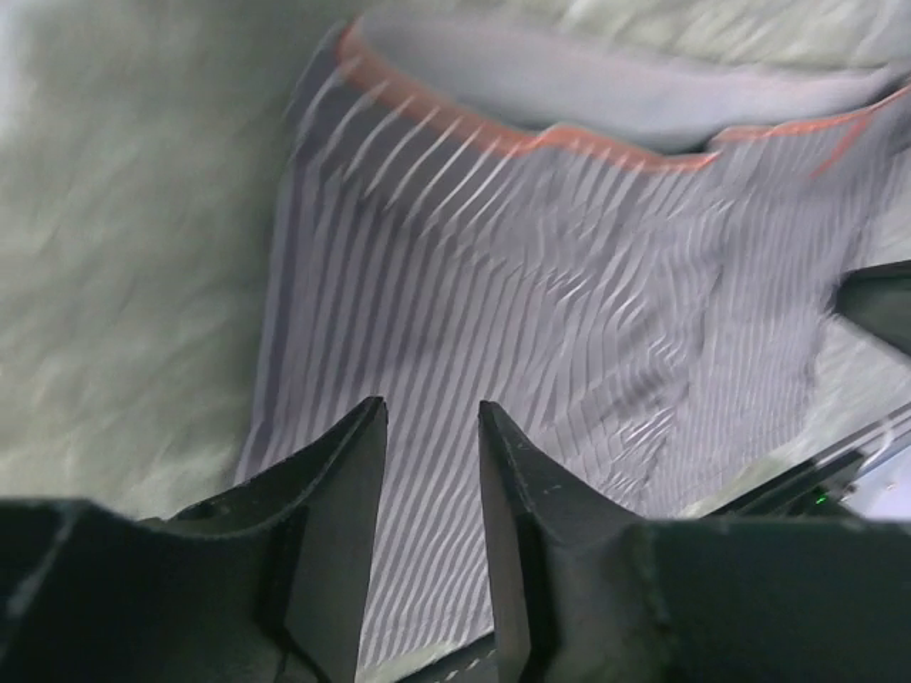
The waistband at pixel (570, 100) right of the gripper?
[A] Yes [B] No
[A]
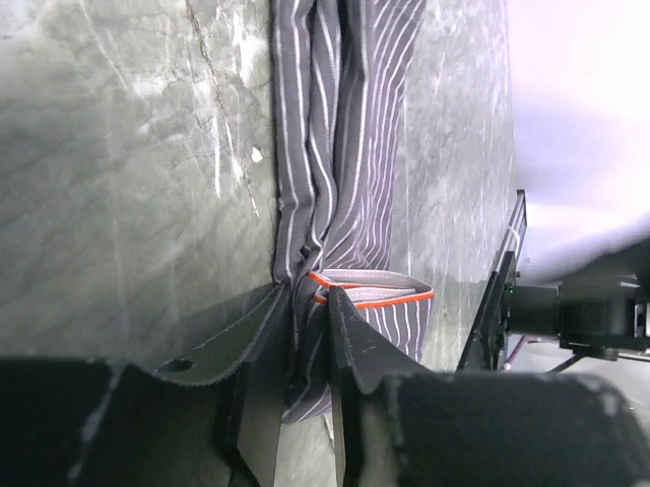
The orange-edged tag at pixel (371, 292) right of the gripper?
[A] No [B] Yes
[B]
